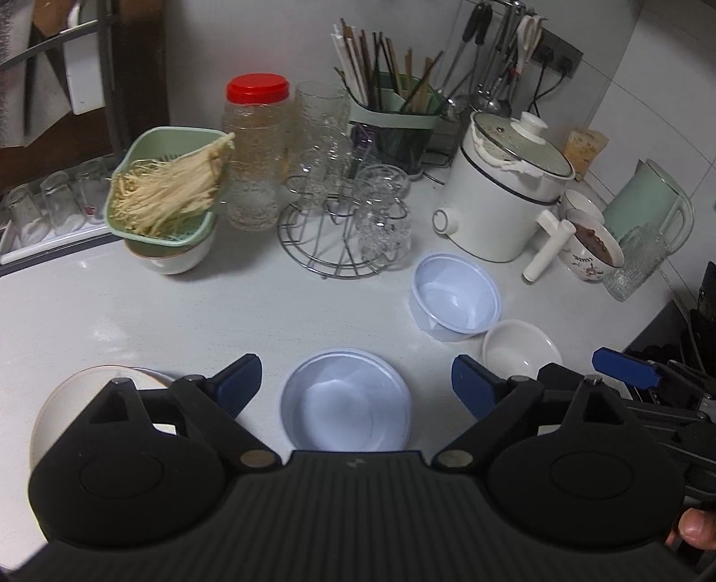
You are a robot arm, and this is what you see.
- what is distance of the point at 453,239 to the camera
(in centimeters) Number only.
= 49.6
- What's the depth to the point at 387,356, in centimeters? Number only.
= 36.0
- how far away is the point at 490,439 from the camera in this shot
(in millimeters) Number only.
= 66
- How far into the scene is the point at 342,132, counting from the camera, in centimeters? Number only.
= 39.4
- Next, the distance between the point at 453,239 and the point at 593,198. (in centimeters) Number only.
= 67.2
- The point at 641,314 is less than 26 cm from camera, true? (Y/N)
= N
